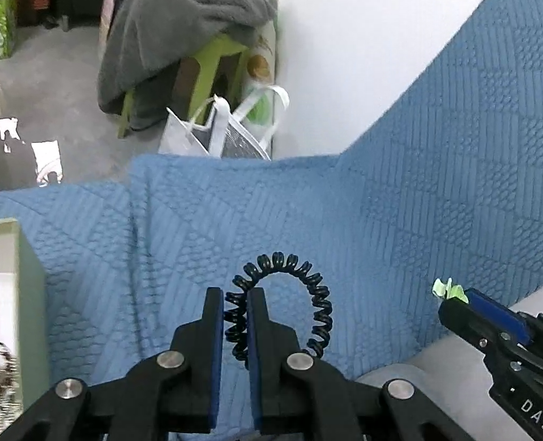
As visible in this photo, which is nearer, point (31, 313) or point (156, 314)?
point (31, 313)

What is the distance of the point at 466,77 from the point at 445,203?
0.178 m

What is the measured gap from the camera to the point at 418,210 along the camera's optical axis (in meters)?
0.445

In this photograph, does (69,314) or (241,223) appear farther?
(241,223)

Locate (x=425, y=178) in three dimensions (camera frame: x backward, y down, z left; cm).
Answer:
(-43.5, -5.8, -22.2)

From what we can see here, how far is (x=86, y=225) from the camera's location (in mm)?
324

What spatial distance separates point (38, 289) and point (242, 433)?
23.9cm

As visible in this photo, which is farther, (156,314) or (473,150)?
(473,150)

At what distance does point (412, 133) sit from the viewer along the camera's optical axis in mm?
442

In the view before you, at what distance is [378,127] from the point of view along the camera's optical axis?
19.11 inches

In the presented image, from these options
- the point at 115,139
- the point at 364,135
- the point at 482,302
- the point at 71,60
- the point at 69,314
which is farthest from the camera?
the point at 71,60

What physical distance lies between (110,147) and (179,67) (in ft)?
1.041

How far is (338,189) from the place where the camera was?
20.70 inches

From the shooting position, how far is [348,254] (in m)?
0.471

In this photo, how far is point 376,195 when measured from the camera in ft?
1.619

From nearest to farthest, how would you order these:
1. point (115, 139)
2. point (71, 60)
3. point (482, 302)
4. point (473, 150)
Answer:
point (482, 302) < point (473, 150) < point (115, 139) < point (71, 60)

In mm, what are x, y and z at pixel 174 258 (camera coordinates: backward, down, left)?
(-348, 42, 106)

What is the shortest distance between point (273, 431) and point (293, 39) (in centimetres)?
90.5

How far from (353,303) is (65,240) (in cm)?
36.4

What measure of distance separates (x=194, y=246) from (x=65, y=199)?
0.541 ft

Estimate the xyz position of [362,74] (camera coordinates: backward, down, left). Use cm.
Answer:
(-60.8, -29.4, -19.3)

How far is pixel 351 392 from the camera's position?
72mm

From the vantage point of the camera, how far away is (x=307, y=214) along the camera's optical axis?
476 millimetres
